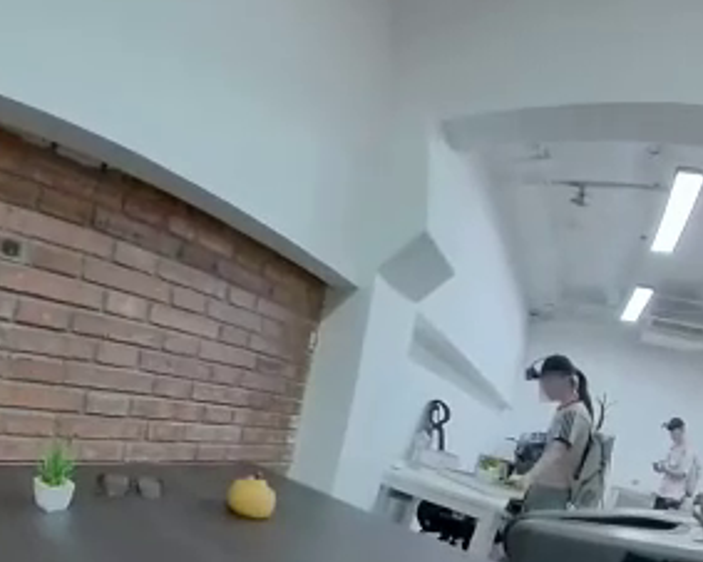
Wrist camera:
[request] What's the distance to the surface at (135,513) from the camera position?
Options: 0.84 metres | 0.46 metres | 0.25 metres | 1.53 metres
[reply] 0.46 metres
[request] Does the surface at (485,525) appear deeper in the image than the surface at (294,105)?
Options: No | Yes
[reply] Yes
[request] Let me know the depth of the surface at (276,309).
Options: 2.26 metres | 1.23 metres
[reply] 1.23 metres
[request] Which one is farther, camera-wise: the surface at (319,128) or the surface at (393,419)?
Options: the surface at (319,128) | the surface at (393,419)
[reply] the surface at (393,419)
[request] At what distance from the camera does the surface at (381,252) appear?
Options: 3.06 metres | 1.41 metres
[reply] 1.41 metres
